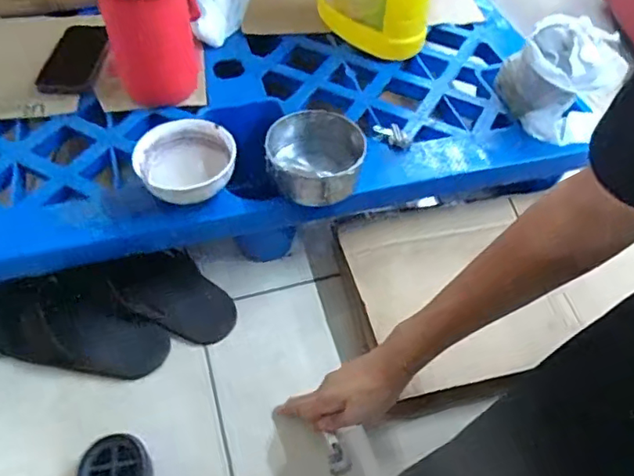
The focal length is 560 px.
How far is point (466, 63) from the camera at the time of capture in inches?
34.71

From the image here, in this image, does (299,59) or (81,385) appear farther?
(299,59)

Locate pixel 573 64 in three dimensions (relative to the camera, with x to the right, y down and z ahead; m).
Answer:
(0.310, -0.210, 0.673)

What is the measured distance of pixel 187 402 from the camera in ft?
2.20

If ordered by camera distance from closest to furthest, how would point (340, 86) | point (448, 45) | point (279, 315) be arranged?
point (279, 315) < point (340, 86) < point (448, 45)

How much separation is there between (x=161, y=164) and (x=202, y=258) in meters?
0.16

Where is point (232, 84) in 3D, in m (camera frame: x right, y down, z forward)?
(-0.124, -0.226, 0.821)

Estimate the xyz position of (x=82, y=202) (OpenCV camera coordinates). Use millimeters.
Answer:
(-283, -43, 671)

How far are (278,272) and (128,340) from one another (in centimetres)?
21.6

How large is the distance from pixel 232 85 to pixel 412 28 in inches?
11.04

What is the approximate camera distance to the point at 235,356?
2.341 feet

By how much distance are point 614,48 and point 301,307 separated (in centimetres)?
51.8

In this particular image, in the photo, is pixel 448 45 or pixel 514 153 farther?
pixel 448 45

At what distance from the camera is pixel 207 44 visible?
0.87 meters

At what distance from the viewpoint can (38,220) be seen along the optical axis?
642 millimetres

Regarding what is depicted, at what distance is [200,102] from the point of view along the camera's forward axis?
2.653 ft

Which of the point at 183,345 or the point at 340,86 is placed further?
the point at 340,86

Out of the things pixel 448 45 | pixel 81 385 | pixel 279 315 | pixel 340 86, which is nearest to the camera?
pixel 81 385

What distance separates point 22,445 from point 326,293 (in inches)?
16.06

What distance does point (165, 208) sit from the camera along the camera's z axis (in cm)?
65.0

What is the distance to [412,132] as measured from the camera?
0.76 metres

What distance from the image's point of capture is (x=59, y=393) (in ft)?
2.17

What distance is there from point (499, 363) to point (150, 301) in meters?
0.45
